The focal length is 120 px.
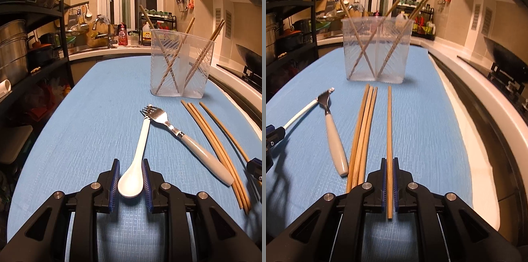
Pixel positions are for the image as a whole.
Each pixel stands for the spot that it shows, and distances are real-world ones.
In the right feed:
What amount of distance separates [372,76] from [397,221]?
0.280 metres

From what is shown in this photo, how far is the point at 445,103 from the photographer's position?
0.805 feet

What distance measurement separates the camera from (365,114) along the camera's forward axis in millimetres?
188

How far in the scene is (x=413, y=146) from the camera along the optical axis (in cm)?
16.2

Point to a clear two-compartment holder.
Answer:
(378, 50)

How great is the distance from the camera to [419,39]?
82.6 centimetres

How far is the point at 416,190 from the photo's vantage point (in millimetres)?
74

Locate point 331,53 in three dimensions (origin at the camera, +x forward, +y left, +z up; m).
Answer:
(0.473, 0.327, 0.401)

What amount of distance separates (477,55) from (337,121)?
1.140m

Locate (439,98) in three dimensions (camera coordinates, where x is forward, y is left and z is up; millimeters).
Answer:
(257, -94, 73)

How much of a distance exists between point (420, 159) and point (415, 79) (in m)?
0.231

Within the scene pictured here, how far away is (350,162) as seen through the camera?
13.1cm

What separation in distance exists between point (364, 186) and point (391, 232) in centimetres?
6.3

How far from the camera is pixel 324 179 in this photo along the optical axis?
0.113 metres

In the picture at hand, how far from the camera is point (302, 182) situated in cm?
10.3

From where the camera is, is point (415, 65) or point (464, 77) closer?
point (464, 77)

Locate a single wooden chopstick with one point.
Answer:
(389, 125)

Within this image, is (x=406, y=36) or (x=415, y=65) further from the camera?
(x=415, y=65)

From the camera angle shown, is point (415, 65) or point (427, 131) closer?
point (427, 131)
